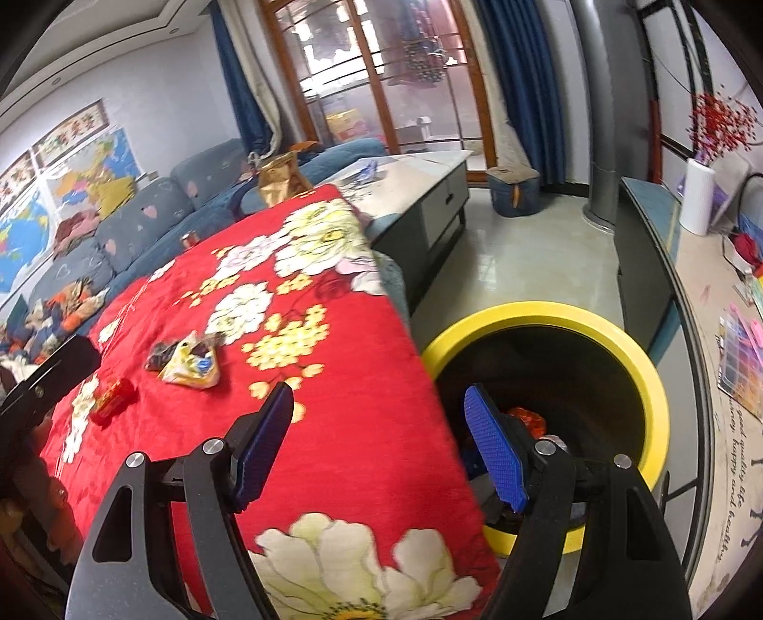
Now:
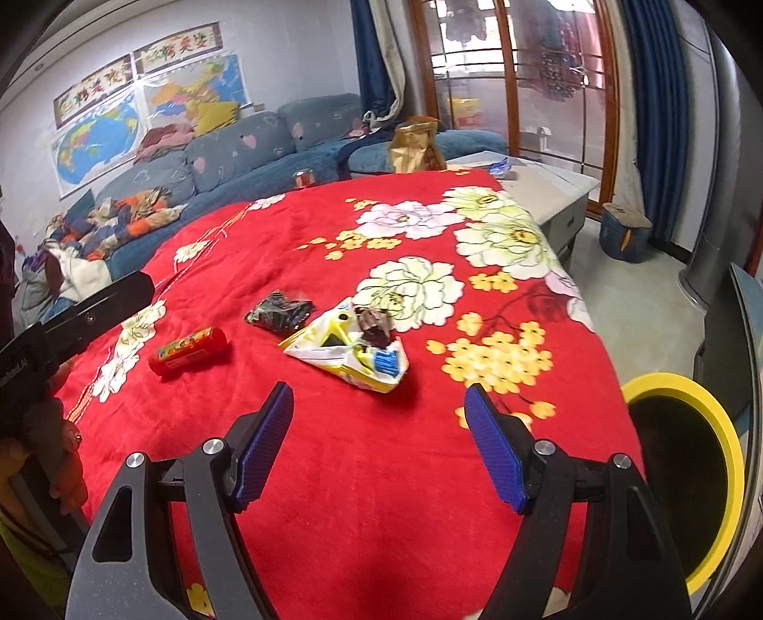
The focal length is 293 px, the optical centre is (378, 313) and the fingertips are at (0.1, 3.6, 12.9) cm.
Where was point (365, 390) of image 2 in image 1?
[203, 389]
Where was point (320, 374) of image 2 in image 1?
[183, 388]
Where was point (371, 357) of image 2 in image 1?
[196, 365]
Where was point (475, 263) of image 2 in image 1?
[283, 274]
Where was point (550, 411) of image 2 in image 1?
[318, 370]
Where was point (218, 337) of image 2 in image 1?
[126, 384]
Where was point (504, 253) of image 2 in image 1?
[308, 257]
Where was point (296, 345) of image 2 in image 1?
[167, 374]
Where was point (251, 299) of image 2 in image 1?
[146, 353]
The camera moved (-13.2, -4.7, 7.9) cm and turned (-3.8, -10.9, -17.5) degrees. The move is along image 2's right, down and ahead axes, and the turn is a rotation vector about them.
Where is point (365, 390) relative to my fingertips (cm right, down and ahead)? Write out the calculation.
Same point in image 1: (203, 389)
Lens distortion: too large to triangulate
Estimated depth ~ 21.3 cm
Right of the camera = (x - centre x) * depth / focal length = (365 - 378) * 21.3 / 293 = -0.9 cm
Down from the camera = (y - centre y) * depth / focal length = (390 - 313) * 21.3 / 293 = 5.6 cm
Offset = (right, down, depth) - fingertips = (-0.9, 5.6, 21.3) - (0.1, 3.6, 12.9) = (-1.0, 2.0, 8.4) cm
Between the fingers? no
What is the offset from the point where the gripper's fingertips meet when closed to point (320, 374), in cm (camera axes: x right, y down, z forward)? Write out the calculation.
Same point in image 1: (183, 388)
Lens distortion: too large to triangulate
Estimated depth ~ 23.3 cm
Right of the camera ~ -4.8 cm
Down from the camera ~ 4.9 cm
Offset = (right, down, depth) - fingertips = (-4.8, 4.9, 23.3) - (0.1, 3.6, 12.9) = (-4.9, 1.3, 10.4) cm
Between the fingers? no
